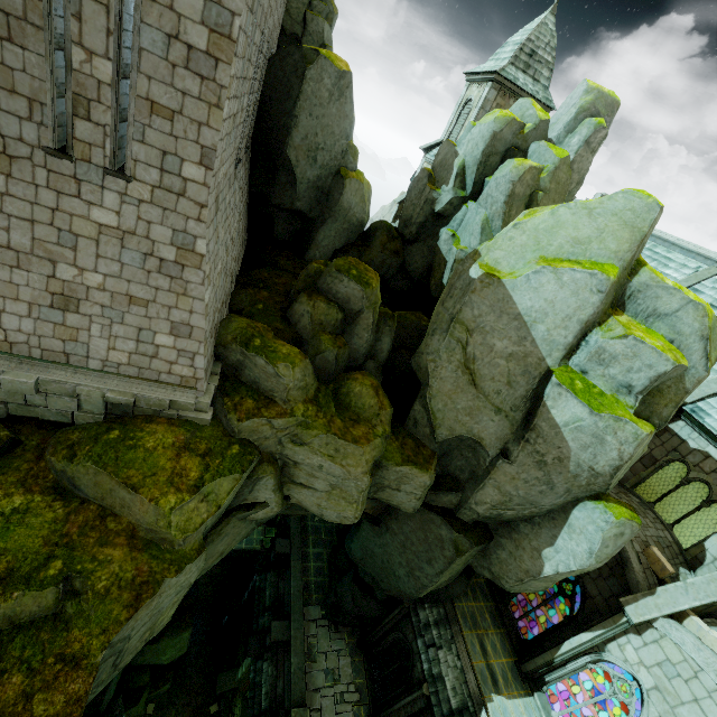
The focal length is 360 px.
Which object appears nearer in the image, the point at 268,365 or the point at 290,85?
the point at 268,365

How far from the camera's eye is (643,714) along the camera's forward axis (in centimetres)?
1170

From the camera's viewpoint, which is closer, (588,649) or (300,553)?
(588,649)

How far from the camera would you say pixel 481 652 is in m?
15.4

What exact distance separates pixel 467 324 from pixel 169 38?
31.5 feet

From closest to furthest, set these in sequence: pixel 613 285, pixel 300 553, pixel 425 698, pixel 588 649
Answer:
pixel 613 285, pixel 588 649, pixel 425 698, pixel 300 553

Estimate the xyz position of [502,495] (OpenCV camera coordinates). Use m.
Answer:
(4.67, 4.45, 11.63)

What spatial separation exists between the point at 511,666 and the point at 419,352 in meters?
14.4

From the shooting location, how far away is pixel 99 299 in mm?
8023

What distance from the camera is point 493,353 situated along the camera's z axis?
440 inches

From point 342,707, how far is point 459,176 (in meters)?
27.0

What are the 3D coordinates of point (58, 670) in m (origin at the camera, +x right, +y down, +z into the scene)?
(-4.89, 5.09, 5.85)

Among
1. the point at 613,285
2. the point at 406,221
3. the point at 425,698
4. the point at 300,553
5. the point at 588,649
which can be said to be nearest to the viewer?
the point at 613,285

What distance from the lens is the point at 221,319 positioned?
11.9m

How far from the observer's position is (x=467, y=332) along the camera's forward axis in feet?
37.6

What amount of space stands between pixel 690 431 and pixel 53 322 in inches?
873

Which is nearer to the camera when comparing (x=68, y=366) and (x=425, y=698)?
(x=68, y=366)

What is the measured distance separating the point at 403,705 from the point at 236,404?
53.7 feet

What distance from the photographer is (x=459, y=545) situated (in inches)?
496

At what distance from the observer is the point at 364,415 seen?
12.1 meters

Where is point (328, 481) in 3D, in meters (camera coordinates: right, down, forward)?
(-0.91, 3.75, 10.95)

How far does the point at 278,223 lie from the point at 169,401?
11.7 metres

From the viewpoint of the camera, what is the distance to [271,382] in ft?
34.8
